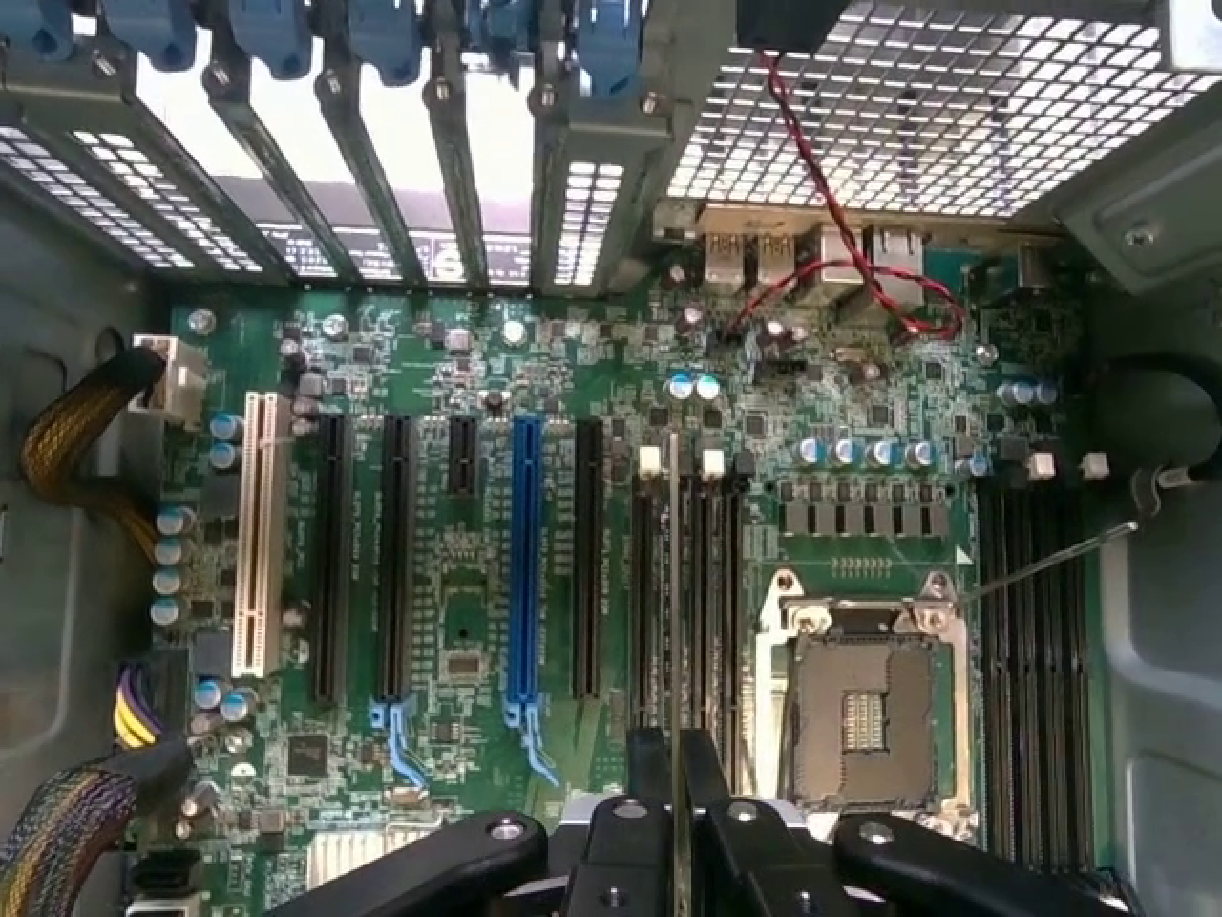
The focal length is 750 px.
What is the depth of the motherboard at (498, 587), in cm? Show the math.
Real size ≈ 27.2 cm
Opposite edges: (153, 607), (977, 560)
Apparent size = √((977 - 153)² + (607 - 560)²) = 825 px
Depth = focal length × real size / apparent size = 750 × 27.2 / 825 = 24.7 cm
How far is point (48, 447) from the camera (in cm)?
17.1
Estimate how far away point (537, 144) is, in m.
0.156
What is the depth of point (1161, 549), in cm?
25.1
